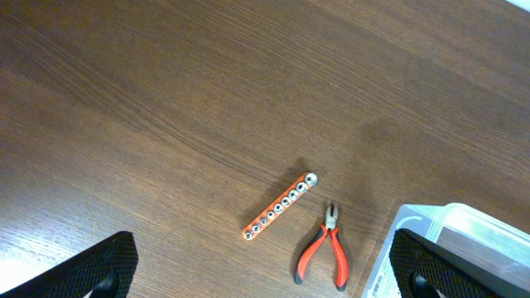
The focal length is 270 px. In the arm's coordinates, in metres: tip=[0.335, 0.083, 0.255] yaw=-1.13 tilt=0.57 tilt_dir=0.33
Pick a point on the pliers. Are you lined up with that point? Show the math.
Pliers: pixel (328, 228)
Spot straight below the gripper: (251, 197)
Gap right in the image ≈ 0.103 m
Gap up in the image ≈ -0.040 m
Image right, in the arm's axes = (cos(yaw), sin(yaw)) = (cos(-1.13), sin(-1.13)) = (0.427, -0.904)
Image up, in the arm's axes = (-sin(yaw), cos(yaw)) = (0.904, 0.427)
Move = gap right × image right + gap up × image up = 0.103 × (0.427, -0.904) + (-0.040) × (0.904, 0.427) = (0.008, -0.110) m
Target = tip + move = (0.335, 0.083) + (0.008, -0.110) = (0.343, -0.027) m
Length of the move = √(0.008² + (-0.110)²) = 0.110 m
Lined up (within 0.02 m)? 0.110 ≥ 0.02, so no
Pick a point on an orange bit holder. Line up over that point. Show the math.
Orange bit holder: pixel (262, 222)
Spot straight below the gripper: (251, 197)
Gap right in the image ≈ 0.015 m
Gap up in the image ≈ -0.031 m
Image right, in the arm's axes = (cos(yaw), sin(yaw)) = (cos(-1.13), sin(-1.13)) = (0.427, -0.904)
Image up, in the arm's axes = (-sin(yaw), cos(yaw)) = (0.904, 0.427)
Move = gap right × image right + gap up × image up = 0.015 × (0.427, -0.904) + (-0.031) × (0.904, 0.427) = (-0.022, -0.027) m
Target = tip + move = (0.335, 0.083) + (-0.022, -0.027) = (0.313, 0.056) m
Length of the move = √((-0.022)² + (-0.027)²) = 0.035 m
Lined up before moving (within 0.02 m)? 0.035 ≥ 0.02, so no
